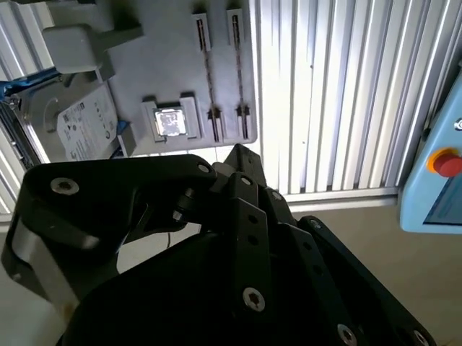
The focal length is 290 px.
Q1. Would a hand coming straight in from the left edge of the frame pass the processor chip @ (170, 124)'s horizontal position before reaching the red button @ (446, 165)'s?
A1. Yes.

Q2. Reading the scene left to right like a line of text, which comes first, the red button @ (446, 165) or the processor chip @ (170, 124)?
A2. The processor chip.

